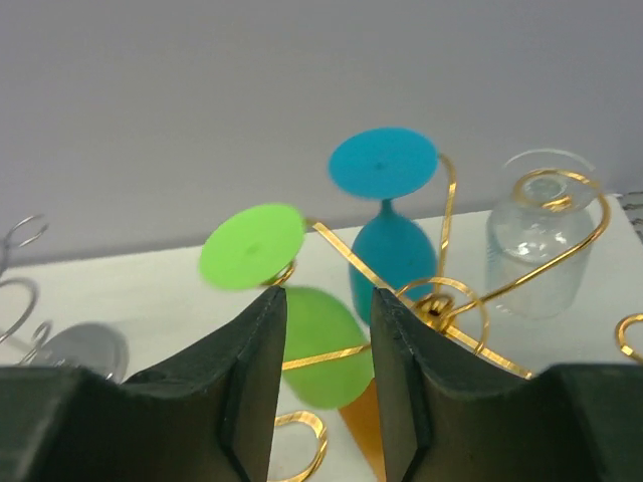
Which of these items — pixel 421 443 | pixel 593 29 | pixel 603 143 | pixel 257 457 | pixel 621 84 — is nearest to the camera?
pixel 421 443

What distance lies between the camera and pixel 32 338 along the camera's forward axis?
0.695 m

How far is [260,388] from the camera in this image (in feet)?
0.331

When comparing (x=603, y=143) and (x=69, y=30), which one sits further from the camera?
(x=603, y=143)

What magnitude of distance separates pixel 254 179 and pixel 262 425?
1.837 ft

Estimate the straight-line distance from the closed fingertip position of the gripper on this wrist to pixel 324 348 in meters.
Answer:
0.192

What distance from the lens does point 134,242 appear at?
0.756 metres

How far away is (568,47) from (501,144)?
142 millimetres

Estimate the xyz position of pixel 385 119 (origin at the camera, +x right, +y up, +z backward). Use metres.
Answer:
(0.082, 0.155, -0.557)

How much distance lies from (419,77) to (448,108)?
63mm

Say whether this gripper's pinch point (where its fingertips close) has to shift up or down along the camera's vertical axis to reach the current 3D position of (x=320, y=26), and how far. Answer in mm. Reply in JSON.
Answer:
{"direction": "up", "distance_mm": 246}

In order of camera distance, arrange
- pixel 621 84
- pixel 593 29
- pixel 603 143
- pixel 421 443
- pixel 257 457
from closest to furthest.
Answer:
pixel 421 443
pixel 257 457
pixel 593 29
pixel 621 84
pixel 603 143

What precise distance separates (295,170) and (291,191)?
4.5 centimetres

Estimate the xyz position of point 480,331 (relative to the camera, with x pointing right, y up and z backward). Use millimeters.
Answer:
(204, -116, -551)

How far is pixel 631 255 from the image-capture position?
58.0 cm

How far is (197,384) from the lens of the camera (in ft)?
0.213

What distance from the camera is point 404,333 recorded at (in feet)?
0.319

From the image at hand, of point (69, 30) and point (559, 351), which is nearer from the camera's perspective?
point (69, 30)

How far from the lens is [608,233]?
0.608m

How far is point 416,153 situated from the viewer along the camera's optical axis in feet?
0.949

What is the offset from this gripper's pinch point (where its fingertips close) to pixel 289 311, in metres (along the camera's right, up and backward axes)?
(-0.025, -0.034, -0.174)

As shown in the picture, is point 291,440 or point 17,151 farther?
point 17,151

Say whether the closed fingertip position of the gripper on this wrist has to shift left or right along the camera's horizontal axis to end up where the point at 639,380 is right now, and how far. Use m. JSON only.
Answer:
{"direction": "right", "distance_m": 0.023}

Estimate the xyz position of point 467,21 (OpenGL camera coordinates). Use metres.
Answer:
(0.155, 0.233, -0.454)

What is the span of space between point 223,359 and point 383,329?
4.6 cm

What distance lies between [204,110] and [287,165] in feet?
0.439

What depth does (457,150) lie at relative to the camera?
1.952 ft
